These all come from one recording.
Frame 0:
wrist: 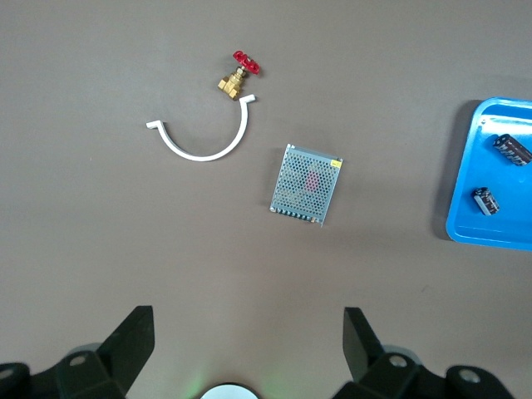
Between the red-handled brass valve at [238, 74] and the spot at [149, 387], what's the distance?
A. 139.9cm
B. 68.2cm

B. 68.2cm

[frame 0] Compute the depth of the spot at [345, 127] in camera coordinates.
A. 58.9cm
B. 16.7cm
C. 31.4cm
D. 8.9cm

A. 58.9cm

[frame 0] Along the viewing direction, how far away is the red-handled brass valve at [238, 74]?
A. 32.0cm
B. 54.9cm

B. 54.9cm

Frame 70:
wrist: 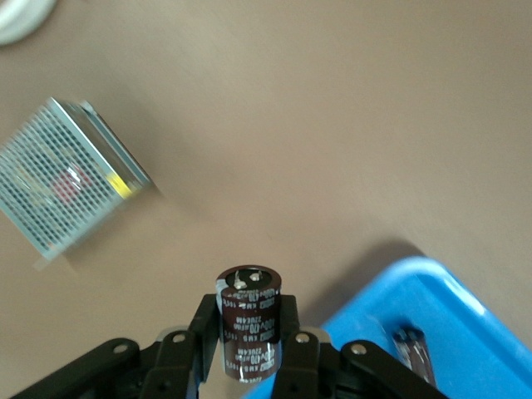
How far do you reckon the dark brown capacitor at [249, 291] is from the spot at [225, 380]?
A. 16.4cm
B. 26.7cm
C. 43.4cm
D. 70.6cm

B. 26.7cm

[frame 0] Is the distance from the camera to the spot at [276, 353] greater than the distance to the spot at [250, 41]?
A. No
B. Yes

B. Yes

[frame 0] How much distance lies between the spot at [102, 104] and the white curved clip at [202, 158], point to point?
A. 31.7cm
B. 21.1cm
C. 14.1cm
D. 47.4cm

B. 21.1cm

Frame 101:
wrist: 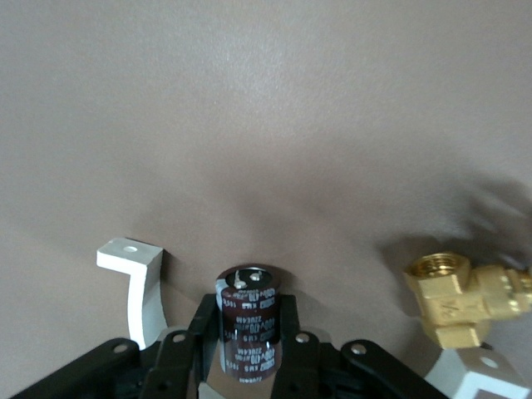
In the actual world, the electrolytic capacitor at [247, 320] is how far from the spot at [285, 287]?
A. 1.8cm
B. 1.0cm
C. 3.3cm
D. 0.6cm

C. 3.3cm

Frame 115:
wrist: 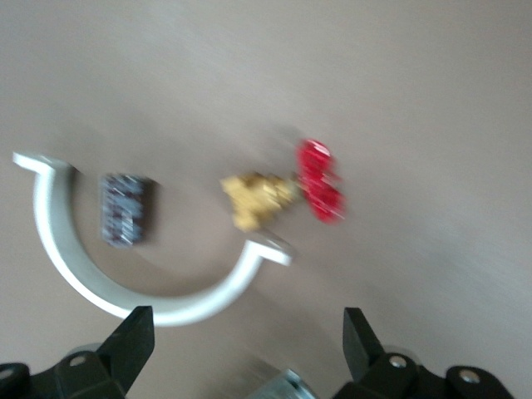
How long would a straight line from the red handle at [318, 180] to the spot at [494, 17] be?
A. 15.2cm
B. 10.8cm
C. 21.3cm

A. 15.2cm

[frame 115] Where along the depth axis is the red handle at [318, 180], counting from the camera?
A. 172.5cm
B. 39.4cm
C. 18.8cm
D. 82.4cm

C. 18.8cm

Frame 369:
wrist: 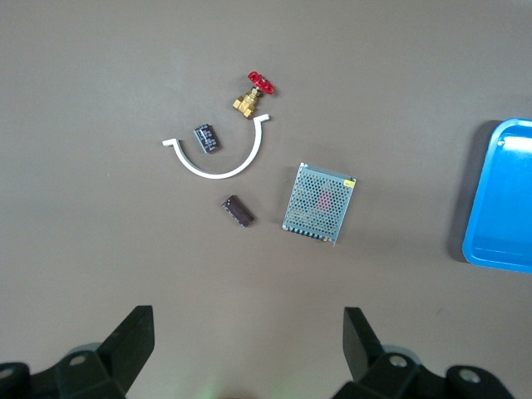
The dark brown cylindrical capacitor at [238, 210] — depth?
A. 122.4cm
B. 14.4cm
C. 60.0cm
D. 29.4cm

C. 60.0cm

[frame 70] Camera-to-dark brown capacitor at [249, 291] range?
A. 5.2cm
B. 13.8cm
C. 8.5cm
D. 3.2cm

B. 13.8cm

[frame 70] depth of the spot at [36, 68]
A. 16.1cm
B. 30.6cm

B. 30.6cm

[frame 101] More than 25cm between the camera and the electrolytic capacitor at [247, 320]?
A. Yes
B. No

B. No

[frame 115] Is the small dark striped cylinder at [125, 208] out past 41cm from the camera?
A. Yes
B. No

B. No

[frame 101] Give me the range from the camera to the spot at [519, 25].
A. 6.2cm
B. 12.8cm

B. 12.8cm

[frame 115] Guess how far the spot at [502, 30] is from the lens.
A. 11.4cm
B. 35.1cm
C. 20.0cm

C. 20.0cm

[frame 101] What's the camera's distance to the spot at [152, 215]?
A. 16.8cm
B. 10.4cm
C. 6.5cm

A. 16.8cm

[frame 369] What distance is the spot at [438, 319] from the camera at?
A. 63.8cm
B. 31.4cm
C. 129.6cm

A. 63.8cm

